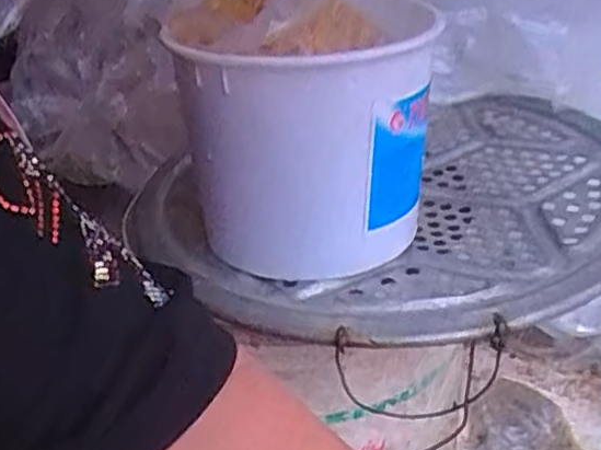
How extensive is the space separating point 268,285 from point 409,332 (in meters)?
0.114

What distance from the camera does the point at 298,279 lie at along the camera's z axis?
1.795ft

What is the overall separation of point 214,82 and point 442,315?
0.208 metres

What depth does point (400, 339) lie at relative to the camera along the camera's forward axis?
1.561 feet

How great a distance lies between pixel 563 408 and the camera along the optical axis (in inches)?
36.90

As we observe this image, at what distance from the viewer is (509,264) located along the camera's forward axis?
54.5 centimetres

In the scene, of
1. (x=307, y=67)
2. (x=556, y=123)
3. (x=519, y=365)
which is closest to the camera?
(x=307, y=67)

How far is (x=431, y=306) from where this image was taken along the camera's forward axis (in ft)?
1.656

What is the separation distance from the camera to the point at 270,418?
0.240 metres

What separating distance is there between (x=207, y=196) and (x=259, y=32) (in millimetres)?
158

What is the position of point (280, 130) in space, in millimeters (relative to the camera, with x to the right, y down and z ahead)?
(-13, -61, 495)

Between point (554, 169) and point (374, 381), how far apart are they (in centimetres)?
24.2

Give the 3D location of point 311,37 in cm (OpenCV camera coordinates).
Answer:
(0.7, -12.3, 50.7)

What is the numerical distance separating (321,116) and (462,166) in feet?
0.881

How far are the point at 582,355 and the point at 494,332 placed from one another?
1.873ft

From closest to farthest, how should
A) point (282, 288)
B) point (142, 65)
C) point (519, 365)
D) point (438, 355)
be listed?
point (282, 288) < point (438, 355) < point (142, 65) < point (519, 365)

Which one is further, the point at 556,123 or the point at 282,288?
the point at 556,123

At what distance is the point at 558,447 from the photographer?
0.858 metres

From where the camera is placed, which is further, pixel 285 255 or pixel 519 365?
pixel 519 365

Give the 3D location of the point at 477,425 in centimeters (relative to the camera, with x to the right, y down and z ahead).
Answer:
(21.0, 23.7, 90.8)

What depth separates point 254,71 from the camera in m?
0.463

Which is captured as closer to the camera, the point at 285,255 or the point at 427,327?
the point at 427,327

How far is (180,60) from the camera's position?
50.2 cm
